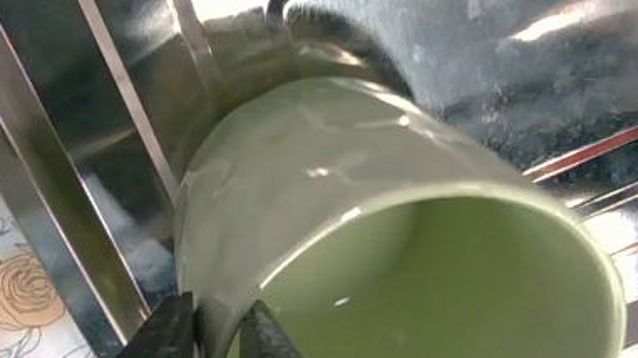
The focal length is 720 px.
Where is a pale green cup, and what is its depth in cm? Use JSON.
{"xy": [436, 281], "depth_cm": 20.2}
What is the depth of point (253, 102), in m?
0.20
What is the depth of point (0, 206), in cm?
20.8
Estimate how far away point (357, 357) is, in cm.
20.3
